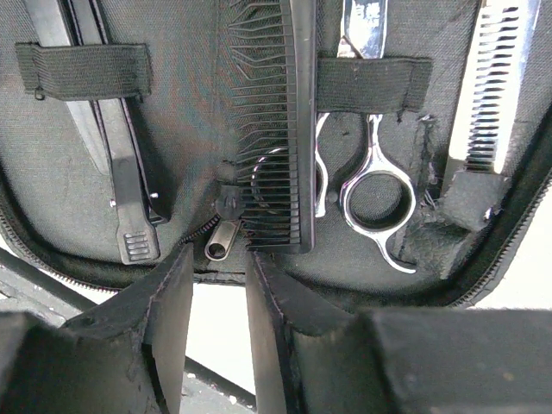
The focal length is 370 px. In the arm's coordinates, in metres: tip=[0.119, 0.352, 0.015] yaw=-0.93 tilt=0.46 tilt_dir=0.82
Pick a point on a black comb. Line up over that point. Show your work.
Black comb: at (272, 38)
Where the gripper would land: (214, 250)
Gap right in the picture ~ 0.018 m
Gap up in the picture ~ 0.078 m
Picture right, in the arm's axes = (cos(yaw), sin(yaw)) = (cos(-0.93), sin(-0.93)) = (0.598, -0.802)
Picture up, in the arm's axes = (-sin(yaw), cos(yaw)) = (0.802, 0.598)
Move = gap right * picture right + gap up * picture up = 0.018 * (0.598, -0.802) + 0.078 * (0.802, 0.598) = (0.073, 0.032) m
Goal = tip + move = (0.119, 0.352) + (0.073, 0.032) = (0.192, 0.384) m
Length of the move = sqrt(0.073**2 + 0.032**2) = 0.080 m
Already lined up (within 0.02 m)? 0.080 >= 0.02, so no
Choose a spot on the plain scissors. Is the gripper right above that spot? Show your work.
Plain scissors: at (363, 26)
Where the gripper would land: (214, 250)
Gap right in the picture ~ 0.043 m
Gap up in the picture ~ 0.081 m
Picture right, in the arm's axes = (cos(yaw), sin(yaw)) = (cos(-0.93), sin(-0.93)) = (0.598, -0.802)
Picture up, in the arm's axes = (-sin(yaw), cos(yaw)) = (0.802, 0.598)
Move = gap right * picture right + gap up * picture up = 0.043 * (0.598, -0.802) + 0.081 * (0.802, 0.598) = (0.091, 0.014) m
Goal = tip + move = (0.119, 0.352) + (0.091, 0.014) = (0.210, 0.366) m
Length of the move = sqrt(0.091**2 + 0.014**2) = 0.092 m
Lined up (within 0.02 m)? 0.092 >= 0.02, so no
